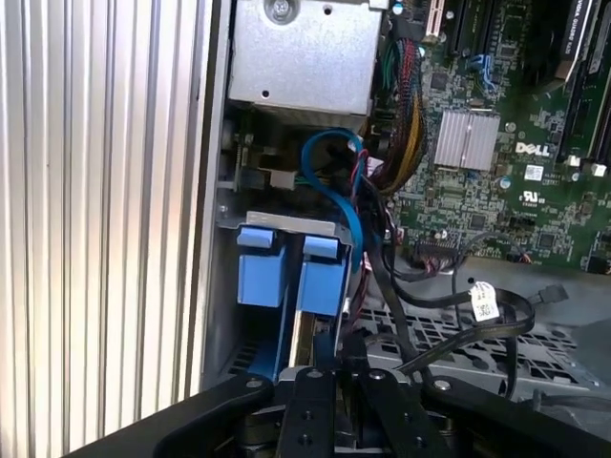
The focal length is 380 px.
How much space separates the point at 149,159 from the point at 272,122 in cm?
18.2

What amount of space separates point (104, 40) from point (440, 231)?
0.338m

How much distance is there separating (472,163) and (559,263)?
11.5 centimetres

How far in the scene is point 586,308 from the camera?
0.324m

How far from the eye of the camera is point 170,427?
0.086m

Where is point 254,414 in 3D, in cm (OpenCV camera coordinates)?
(-1.4, 4.9, 10.2)

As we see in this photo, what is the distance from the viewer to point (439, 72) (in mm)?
289

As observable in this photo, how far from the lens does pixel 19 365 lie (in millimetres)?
399

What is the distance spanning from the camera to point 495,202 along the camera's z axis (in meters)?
0.305

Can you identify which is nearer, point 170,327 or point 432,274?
point 432,274

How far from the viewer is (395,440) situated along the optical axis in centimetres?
7.9

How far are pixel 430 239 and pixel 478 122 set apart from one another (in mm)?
98

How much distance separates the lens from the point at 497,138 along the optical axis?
0.295 m

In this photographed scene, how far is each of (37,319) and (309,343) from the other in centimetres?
33.8

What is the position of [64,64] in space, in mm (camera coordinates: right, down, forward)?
(-220, -154, 339)

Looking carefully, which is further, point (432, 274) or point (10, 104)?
point (10, 104)

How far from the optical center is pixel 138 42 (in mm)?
331

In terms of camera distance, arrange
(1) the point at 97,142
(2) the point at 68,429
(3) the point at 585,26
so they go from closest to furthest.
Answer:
(3) the point at 585,26, (1) the point at 97,142, (2) the point at 68,429

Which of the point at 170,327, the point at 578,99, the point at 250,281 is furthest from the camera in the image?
the point at 170,327

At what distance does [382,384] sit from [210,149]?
12.0cm

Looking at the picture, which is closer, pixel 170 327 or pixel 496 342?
pixel 496 342

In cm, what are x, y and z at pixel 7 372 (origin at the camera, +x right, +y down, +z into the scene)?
(-32.2, 15.0, 40.2)

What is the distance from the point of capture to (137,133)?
344mm
